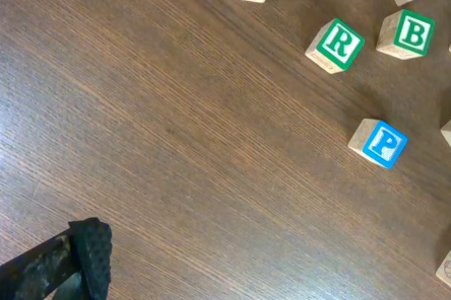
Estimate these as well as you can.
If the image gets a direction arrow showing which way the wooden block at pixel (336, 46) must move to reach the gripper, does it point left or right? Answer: left
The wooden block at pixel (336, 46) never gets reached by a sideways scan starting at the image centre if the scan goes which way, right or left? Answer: left
